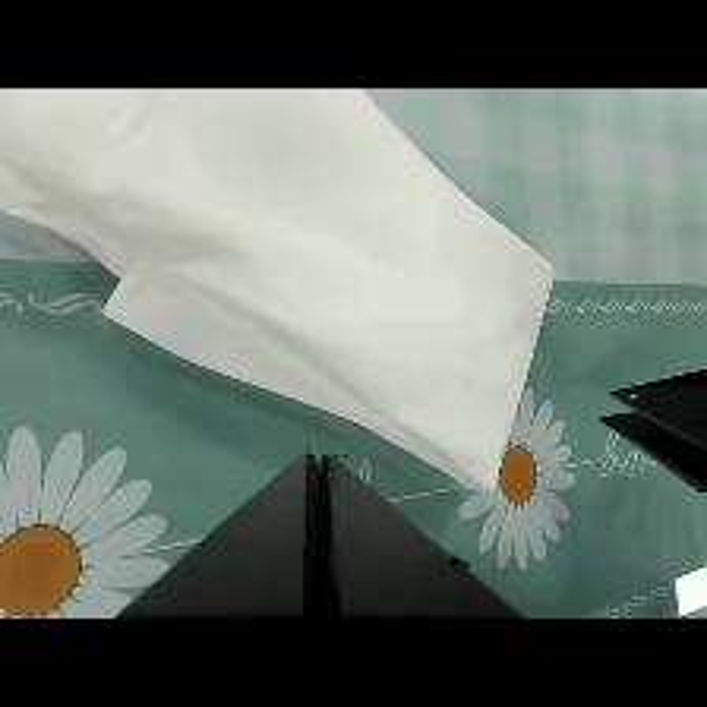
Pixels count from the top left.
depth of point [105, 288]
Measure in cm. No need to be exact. ~34 cm
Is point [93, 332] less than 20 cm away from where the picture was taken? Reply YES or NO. NO
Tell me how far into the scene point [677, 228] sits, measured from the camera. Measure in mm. ~647 mm
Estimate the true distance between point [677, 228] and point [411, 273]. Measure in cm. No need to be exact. ~32 cm
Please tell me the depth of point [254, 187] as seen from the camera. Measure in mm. ~396 mm
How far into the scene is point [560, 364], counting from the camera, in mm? ~541 mm
